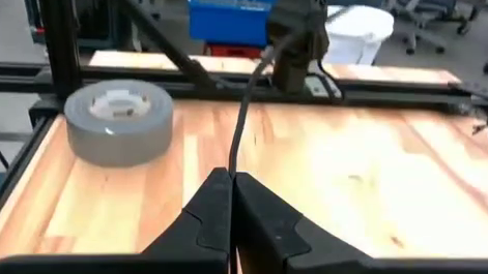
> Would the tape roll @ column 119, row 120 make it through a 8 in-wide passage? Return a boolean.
true
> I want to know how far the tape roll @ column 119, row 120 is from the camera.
15.5 in
